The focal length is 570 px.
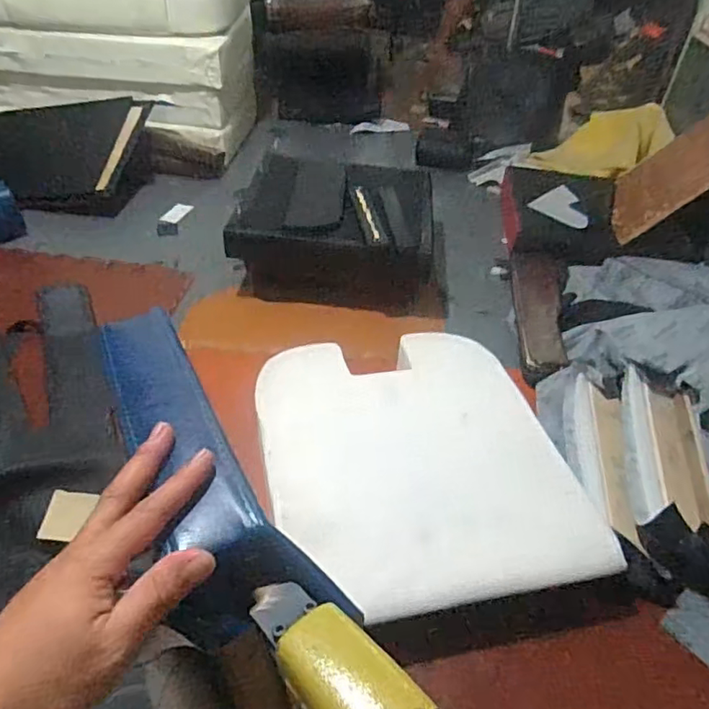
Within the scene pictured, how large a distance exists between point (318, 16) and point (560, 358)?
1876 mm

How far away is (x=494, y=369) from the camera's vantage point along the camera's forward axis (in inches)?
44.70

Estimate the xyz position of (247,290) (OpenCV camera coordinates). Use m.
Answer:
(-0.275, -0.164, 1.457)

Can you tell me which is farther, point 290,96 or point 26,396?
point 290,96

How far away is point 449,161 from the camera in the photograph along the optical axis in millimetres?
2245

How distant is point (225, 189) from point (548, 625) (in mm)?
1608

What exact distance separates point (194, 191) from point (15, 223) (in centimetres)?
51.5

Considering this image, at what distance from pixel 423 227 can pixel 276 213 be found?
0.37 metres

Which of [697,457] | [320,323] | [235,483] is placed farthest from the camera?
[320,323]

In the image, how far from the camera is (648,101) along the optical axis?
196.8 cm

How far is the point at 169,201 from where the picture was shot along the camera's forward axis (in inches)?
68.16

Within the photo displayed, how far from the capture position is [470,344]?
1174 mm

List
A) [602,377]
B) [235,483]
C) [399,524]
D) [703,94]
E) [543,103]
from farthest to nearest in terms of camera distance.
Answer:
[543,103], [703,94], [602,377], [399,524], [235,483]

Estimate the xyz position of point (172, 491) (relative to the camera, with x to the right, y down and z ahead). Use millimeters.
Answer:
(-107, 80, 333)

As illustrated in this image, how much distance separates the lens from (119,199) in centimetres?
169.1

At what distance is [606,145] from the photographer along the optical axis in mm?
2016

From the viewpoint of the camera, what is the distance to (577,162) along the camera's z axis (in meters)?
2.04

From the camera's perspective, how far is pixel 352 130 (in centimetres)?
245.2

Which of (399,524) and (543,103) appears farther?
(543,103)

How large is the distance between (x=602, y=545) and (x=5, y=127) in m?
2.22

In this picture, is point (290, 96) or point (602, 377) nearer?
point (602, 377)

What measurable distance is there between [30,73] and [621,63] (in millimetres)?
2095

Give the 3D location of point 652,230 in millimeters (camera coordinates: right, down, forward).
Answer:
(808, -337, 1540)
